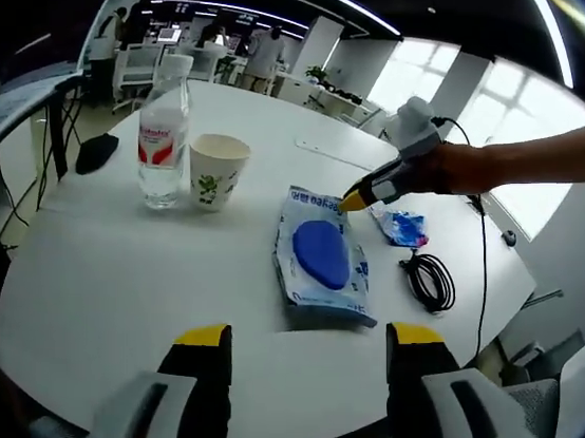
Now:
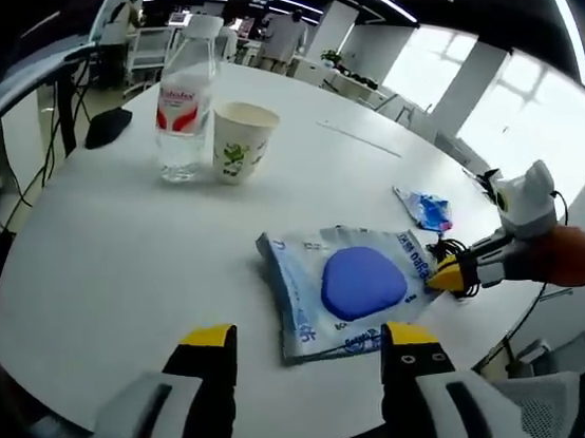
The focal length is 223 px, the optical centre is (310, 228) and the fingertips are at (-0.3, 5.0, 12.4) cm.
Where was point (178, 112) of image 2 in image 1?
[157, 147]
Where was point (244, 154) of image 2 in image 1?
[217, 184]
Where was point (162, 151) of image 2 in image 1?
[144, 182]
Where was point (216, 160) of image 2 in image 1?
[193, 189]
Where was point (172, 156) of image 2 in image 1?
[153, 186]
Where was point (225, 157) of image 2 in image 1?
[200, 187]
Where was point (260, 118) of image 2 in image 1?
[231, 151]
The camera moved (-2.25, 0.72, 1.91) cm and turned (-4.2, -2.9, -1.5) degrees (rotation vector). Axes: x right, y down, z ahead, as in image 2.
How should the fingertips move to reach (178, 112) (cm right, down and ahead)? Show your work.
Same point in image 1: (157, 147)
Lens distortion: too large to triangulate
Estimated depth ≈ 15.3 cm
Right of the camera ≈ -11.6 cm
Down from the camera ≈ -10.3 cm
Offset = (right, down, depth) - fingertips = (-11.6, -10.3, 15.3) - (-0.3, 5.0, 12.4) = (-11.3, -15.3, 2.9) cm
Is that point where the fingertips would close? no
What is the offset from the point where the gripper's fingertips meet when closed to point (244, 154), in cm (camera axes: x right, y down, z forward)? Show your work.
Same point in image 1: (217, 184)
Lens distortion: too large to triangulate
Estimated depth ≈ 21.6 cm
Right of the camera ≈ -6.8 cm
Down from the camera ≈ -7.7 cm
Offset = (right, down, depth) - fingertips = (-6.8, -7.7, 21.6) - (-0.3, 5.0, 12.4) = (-6.5, -12.7, 9.2) cm
Is that point where the fingertips would close? no
